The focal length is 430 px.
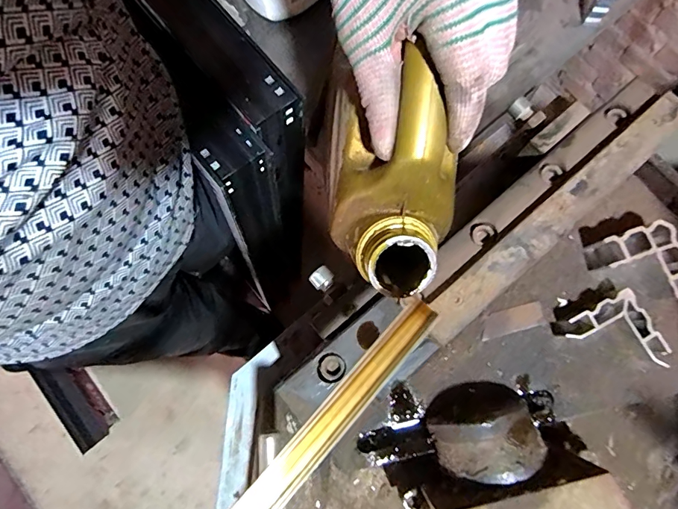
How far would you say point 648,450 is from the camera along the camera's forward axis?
1.107 feet

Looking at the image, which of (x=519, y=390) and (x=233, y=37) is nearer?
(x=519, y=390)

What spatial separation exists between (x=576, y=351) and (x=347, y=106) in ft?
0.80

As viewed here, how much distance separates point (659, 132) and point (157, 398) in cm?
123.6

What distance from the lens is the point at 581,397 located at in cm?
30.2

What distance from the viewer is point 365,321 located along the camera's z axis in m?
0.32

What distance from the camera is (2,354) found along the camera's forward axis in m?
0.40

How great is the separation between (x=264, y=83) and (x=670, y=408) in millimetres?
489

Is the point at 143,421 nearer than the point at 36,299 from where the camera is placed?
No

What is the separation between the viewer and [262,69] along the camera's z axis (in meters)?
0.47

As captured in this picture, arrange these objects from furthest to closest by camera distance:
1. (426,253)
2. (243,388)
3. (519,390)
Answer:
(243,388) → (519,390) → (426,253)

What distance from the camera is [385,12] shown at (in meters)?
0.22

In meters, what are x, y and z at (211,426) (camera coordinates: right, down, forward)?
(-0.331, 0.447, 1.122)

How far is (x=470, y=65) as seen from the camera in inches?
8.39

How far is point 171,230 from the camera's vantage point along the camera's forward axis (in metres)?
0.41

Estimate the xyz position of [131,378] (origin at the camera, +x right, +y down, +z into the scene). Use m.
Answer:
(-0.573, 0.344, 1.200)

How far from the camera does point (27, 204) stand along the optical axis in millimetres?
233

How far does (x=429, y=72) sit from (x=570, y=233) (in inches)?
7.02

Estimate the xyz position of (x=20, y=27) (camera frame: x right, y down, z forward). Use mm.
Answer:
(-151, -108, 207)

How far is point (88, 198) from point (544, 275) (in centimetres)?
32.3

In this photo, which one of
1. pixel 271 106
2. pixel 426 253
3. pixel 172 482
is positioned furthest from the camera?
pixel 172 482

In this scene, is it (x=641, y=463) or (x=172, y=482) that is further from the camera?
(x=172, y=482)

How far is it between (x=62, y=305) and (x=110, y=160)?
0.12 m
